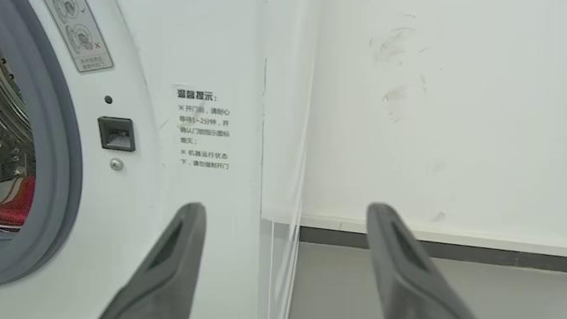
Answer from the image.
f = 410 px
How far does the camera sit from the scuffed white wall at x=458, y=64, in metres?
Close to 0.791 m.
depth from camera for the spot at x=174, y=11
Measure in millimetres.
215 mm or so.
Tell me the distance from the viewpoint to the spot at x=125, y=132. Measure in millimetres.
Its depth is about 270 mm.
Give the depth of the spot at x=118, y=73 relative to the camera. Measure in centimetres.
Around 25.5 cm.
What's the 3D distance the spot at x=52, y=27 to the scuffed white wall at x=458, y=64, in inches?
approx 28.5 in
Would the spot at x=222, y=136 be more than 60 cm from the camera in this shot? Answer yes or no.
No.
